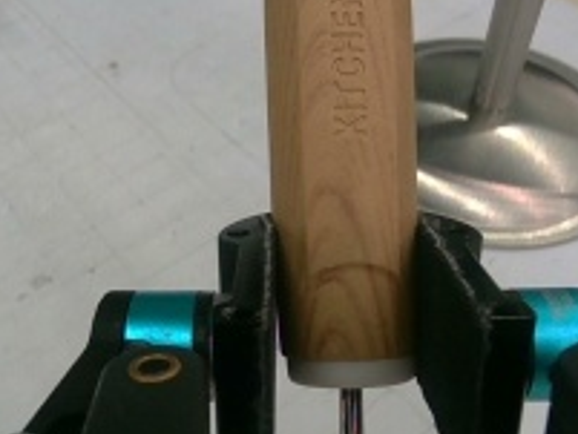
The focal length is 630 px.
[request] what's the real distance the spot at pixel x=136, y=7 to the spot at pixel x=404, y=153
[reply] 0.331 m
[request] Please compute the straight-line distance between the spot at pixel x=44, y=79 and the spot at pixel x=15, y=300.
[reply] 0.147 m
[request] In this image, which is closer: the spot at pixel x=211, y=33 or the spot at pixel x=15, y=300?
[reply] the spot at pixel x=15, y=300
[request] Tell me the distance from the camera to the spot at pixel x=404, y=153.
[reply] 0.102 m
[request] The spot at pixel x=340, y=225 is it farther from camera than the spot at pixel x=136, y=7?
[reply] no
[request] Tell me how far into the scene the spot at pixel x=67, y=61 sits, measured from the camera.
[reply] 0.354 m
[request] Give me the depth of the spot at pixel x=44, y=79.
[reply] 0.344 m
